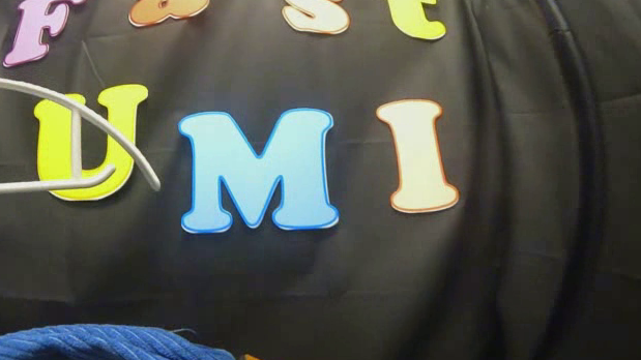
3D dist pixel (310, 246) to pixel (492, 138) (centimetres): 57.6
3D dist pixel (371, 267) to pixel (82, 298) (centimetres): 65.4
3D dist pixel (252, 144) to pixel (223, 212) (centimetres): 18.1
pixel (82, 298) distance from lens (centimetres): 54.0
